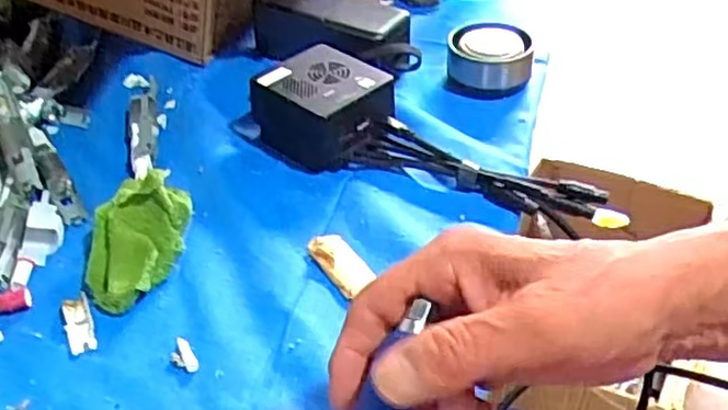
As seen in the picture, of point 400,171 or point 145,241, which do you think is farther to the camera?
point 400,171

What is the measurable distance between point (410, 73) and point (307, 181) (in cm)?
14.8

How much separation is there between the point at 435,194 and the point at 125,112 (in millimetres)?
245

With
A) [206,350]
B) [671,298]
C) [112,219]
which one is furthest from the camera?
[112,219]

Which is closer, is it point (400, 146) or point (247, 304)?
point (247, 304)

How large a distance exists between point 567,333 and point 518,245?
0.041m

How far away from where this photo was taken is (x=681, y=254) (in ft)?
0.915

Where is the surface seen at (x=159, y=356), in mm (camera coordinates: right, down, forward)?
(-108, 81, 393)

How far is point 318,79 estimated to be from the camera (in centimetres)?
51.6

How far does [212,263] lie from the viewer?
445 mm

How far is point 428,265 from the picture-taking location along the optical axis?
282 mm

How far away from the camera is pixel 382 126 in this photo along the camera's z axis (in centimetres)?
51.3

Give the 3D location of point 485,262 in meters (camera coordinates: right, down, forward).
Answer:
(0.045, 0.021, 0.275)

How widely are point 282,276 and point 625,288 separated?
0.220 m

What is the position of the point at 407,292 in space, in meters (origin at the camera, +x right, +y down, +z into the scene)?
(0.017, 0.034, 0.285)

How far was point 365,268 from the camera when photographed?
0.434 m

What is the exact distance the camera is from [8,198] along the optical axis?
0.474 m

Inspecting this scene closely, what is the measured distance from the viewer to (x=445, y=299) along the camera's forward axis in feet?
0.923

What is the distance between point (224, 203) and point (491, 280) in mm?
254

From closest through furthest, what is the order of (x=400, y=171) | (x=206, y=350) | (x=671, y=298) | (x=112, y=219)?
(x=671, y=298) → (x=206, y=350) → (x=112, y=219) → (x=400, y=171)

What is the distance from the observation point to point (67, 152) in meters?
0.531

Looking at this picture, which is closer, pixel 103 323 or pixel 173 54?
pixel 103 323

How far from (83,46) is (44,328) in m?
0.318
